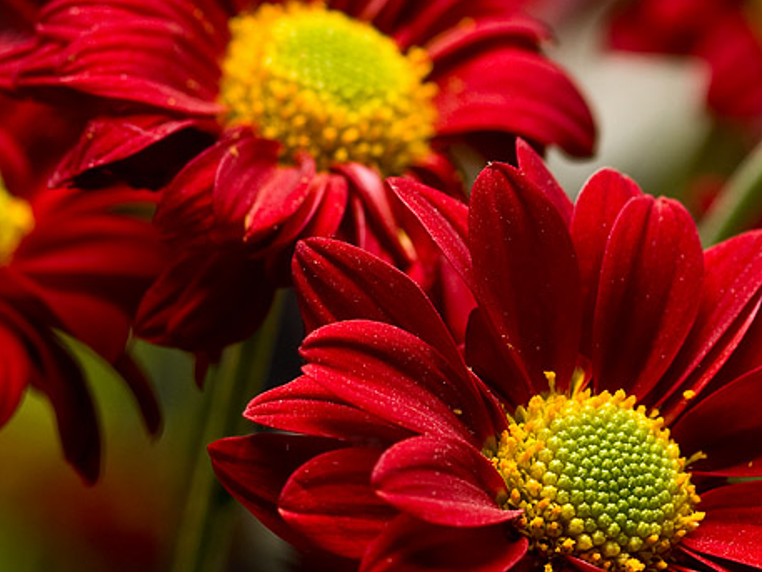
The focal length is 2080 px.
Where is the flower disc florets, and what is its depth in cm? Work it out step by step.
Location: (327, 87)
Edge pixels: (230, 45), (432, 130)
Size in the image = sqrt((432 - 230)^2 + (130 - 45)^2) = 219 px
True size ≈ 1.9 cm
Depth = focal length * true size / size in the image = 2080 * 1.9 / 219 = 18.0 cm
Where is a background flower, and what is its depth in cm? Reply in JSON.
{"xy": [282, 110], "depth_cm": 18.0}
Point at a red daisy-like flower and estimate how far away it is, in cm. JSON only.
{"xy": [576, 484], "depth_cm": 16.7}
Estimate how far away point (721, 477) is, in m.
0.17
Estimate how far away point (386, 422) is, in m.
0.16
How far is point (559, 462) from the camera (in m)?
0.17
